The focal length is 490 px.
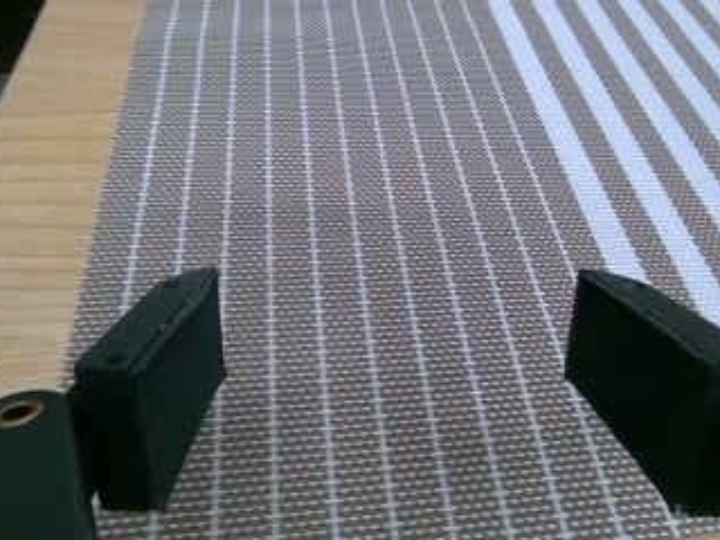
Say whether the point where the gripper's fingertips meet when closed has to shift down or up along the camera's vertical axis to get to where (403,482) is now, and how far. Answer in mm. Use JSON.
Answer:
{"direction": "down", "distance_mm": 42}

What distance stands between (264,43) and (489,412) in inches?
6.38

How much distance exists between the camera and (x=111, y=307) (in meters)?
0.130

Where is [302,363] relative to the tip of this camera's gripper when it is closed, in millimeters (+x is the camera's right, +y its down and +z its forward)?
(-23, 17, 12)

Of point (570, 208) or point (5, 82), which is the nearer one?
point (570, 208)

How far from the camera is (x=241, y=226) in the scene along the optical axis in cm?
14.7

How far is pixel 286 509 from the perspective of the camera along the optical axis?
0.107 m

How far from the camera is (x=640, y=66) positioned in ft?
0.692

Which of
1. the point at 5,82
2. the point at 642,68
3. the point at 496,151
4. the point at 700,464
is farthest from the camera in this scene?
the point at 5,82

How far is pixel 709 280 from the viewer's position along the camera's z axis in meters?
0.152

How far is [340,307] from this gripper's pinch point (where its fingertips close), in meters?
0.026

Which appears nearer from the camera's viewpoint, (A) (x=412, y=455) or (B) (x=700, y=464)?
(B) (x=700, y=464)

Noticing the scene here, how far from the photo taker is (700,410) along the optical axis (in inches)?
2.58

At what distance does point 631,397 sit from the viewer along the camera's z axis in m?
0.079

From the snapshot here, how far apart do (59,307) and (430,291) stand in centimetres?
10.1

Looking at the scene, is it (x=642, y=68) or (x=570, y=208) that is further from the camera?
(x=642, y=68)

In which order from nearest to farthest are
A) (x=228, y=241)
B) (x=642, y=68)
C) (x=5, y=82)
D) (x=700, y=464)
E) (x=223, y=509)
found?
(x=700, y=464), (x=223, y=509), (x=228, y=241), (x=642, y=68), (x=5, y=82)

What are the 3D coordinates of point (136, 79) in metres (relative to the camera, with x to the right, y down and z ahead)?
(-0.083, -0.070, 0.178)

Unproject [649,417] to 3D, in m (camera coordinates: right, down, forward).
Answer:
(0.045, 0.023, 0.076)

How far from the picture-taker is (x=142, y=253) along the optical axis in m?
0.140

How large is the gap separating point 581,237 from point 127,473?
0.142 meters

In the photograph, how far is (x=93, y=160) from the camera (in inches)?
6.15

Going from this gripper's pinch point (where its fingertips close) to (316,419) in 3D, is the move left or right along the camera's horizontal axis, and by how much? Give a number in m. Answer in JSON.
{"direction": "left", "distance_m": 0.019}

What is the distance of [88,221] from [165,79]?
0.219 ft

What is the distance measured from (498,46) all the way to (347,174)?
101 millimetres

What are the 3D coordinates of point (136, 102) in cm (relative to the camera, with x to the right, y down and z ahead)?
(-8.0, -6.0, 17.2)

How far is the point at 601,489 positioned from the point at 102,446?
0.109 meters
